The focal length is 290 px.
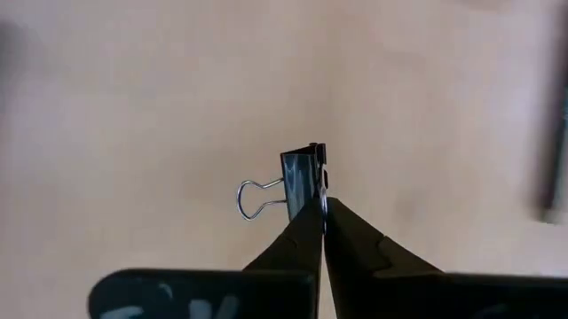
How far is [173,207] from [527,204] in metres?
0.24

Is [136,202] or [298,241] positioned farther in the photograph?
[136,202]

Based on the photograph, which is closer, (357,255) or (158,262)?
(357,255)

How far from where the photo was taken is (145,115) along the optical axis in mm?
167

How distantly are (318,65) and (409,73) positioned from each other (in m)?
0.06

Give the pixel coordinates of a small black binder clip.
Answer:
(300,181)

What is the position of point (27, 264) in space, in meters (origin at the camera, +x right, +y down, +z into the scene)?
(-0.153, 0.060, 0.167)

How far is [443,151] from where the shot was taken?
0.19 meters

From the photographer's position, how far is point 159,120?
0.550 feet

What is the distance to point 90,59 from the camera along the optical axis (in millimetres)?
161

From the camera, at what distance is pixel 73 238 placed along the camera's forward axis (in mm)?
169

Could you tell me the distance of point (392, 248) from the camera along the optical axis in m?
0.07

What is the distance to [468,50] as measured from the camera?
180 mm

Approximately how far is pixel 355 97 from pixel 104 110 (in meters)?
0.15

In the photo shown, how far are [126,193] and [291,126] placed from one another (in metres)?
0.11

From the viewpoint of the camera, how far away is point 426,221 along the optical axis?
190 mm

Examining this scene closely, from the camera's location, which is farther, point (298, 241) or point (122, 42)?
point (122, 42)

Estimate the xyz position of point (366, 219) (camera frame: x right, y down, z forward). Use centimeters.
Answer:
(5.1, 3.7, 18.6)
